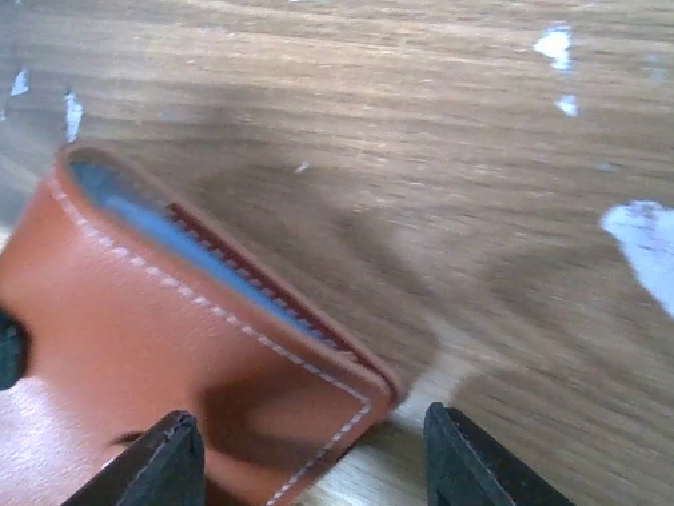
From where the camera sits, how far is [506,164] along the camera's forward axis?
9.0 cm

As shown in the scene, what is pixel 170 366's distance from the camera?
0.094 metres

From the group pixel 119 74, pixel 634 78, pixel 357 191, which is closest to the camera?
pixel 634 78

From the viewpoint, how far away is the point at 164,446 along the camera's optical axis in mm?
77

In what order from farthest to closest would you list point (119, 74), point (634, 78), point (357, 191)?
point (119, 74)
point (357, 191)
point (634, 78)

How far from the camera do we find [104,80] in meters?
0.129

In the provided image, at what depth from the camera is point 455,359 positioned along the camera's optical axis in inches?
3.79

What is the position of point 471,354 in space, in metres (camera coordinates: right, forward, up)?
(0.024, 0.095, -0.018)

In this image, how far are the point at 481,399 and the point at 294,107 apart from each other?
0.067 metres

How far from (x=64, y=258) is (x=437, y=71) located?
0.073m

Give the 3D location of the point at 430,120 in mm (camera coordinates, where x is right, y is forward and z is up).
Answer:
(17, 95, 24)

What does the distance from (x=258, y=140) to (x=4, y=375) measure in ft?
0.228

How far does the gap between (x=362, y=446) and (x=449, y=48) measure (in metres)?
0.078

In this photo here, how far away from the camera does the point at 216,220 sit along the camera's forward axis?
11.7 centimetres

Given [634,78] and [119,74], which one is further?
[119,74]

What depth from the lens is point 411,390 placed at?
0.329 feet

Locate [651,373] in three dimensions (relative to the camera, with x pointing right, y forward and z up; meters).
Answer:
(0.049, 0.083, -0.019)

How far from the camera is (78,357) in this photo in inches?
3.83

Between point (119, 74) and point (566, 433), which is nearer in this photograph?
point (566, 433)

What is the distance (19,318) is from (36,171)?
6.3 cm

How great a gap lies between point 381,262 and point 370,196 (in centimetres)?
1.3

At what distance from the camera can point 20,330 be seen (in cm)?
9.8
